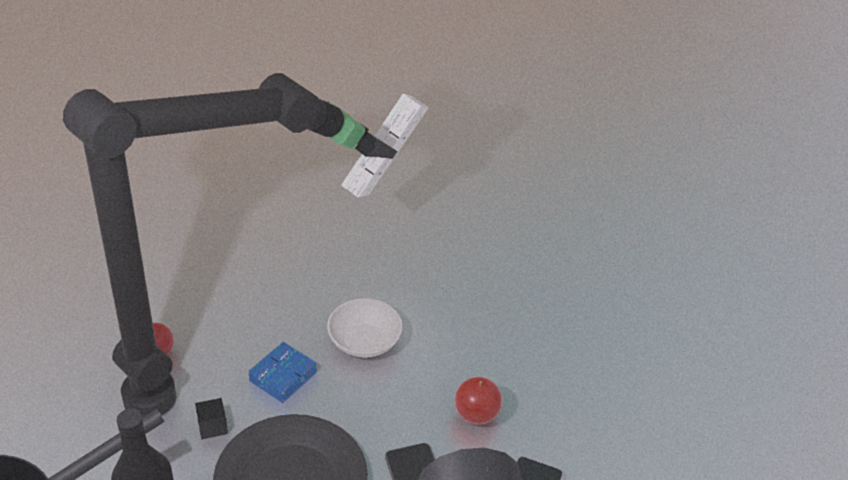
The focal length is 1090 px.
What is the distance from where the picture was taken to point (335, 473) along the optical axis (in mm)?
1618

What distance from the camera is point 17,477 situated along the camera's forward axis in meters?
1.511

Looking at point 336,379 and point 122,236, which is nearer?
point 122,236

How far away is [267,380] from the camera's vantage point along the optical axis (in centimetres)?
171.4

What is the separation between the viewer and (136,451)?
4.366ft

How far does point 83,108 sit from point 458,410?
2.375 feet

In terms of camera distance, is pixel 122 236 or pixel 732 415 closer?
pixel 122 236

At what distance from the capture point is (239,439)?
5.384ft

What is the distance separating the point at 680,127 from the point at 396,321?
0.851 m

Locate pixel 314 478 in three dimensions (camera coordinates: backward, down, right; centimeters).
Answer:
(-161.0, 35.3, -16.2)

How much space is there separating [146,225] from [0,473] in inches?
24.16

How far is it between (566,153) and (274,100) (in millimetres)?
876

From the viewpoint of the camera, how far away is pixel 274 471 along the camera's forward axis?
1.616 m

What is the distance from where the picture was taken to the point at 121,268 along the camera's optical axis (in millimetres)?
1483

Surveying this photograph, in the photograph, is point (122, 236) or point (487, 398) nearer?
point (122, 236)

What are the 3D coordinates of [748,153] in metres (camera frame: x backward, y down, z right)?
(-2.247, -0.179, 0.671)

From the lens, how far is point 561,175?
216.7cm
